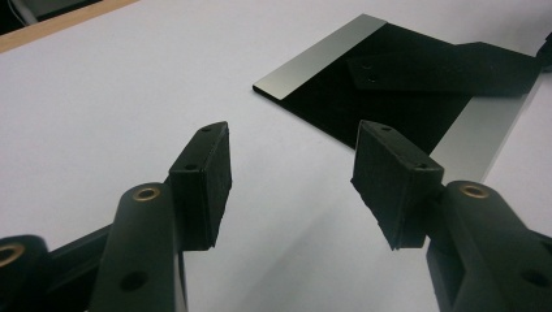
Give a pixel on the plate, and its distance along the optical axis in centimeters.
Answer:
(401,113), 20.0 centimeters

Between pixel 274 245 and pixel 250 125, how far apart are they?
0.09m

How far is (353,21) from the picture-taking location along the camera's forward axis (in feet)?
0.98

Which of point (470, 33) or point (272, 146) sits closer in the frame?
point (272, 146)

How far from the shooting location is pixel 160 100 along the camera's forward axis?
22.0cm

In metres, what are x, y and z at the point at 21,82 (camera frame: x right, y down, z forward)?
(-0.218, -0.063, 0.241)

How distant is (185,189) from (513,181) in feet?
0.61

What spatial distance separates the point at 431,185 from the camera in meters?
0.08

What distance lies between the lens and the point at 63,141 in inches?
7.59

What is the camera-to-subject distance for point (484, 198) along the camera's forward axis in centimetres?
7.1

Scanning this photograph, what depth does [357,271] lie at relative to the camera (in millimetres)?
133

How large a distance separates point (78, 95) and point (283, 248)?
20.8cm

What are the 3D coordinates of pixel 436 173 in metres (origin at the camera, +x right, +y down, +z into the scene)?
(0.045, 0.005, 0.077)

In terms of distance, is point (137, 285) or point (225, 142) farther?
point (225, 142)

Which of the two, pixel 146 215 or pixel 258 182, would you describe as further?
pixel 258 182

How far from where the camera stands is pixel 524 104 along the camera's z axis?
207mm

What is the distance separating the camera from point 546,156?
0.17 m

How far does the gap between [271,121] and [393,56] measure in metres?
0.12
